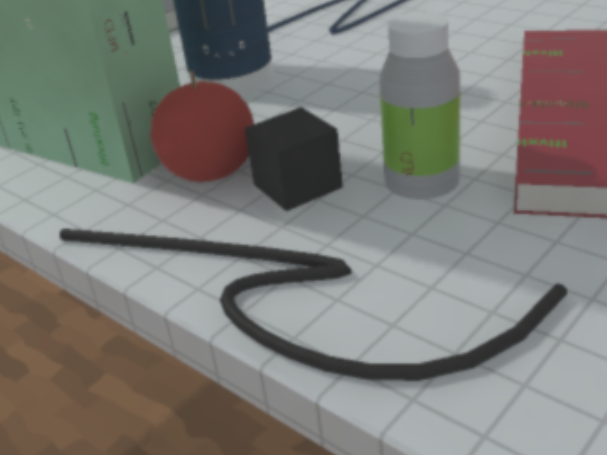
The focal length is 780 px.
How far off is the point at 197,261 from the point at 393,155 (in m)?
0.119

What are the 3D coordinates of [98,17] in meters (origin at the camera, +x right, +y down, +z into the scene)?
(-0.112, -0.115, 0.418)

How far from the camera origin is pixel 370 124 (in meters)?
0.505

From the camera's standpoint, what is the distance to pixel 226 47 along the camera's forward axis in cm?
54.1

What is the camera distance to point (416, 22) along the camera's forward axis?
1.283ft

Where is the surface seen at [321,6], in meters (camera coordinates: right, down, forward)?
(0.016, -0.199, 0.696)

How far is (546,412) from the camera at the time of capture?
298mm

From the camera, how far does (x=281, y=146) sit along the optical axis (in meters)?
0.414

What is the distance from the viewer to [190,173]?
1.455 feet

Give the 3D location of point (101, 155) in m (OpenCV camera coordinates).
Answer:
(-0.124, -0.044, 0.476)

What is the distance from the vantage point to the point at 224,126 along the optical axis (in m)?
0.433

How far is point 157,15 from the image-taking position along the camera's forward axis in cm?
45.6

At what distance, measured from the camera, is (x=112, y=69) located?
17.17 inches
